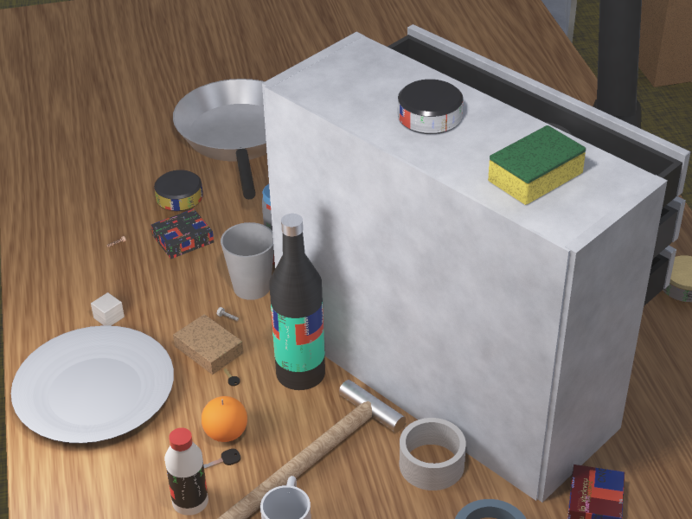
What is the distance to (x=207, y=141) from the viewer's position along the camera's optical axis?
7.833 feet

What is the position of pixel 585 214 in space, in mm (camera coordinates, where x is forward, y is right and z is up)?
(1484, 285, 54)

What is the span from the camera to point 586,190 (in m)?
1.519

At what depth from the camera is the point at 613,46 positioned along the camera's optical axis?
82.07 inches

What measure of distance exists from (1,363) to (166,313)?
3.056 feet

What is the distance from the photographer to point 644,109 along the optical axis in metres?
3.538

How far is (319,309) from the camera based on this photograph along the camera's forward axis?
1.813 meters

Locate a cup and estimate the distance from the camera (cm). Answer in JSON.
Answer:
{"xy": [249, 259], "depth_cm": 197.6}

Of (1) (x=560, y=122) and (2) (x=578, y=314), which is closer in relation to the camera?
(2) (x=578, y=314)

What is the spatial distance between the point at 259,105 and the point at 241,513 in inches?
40.13

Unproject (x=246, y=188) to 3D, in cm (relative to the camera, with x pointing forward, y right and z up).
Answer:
(215.7, -17.1, 12.3)

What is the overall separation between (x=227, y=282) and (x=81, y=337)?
0.863 ft

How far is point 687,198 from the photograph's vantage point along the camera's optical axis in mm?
3225

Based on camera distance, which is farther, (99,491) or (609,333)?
(99,491)

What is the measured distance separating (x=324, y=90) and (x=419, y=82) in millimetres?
136

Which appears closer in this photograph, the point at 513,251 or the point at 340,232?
the point at 513,251

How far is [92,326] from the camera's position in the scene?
197.2 cm

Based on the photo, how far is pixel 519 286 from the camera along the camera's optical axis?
5.008ft
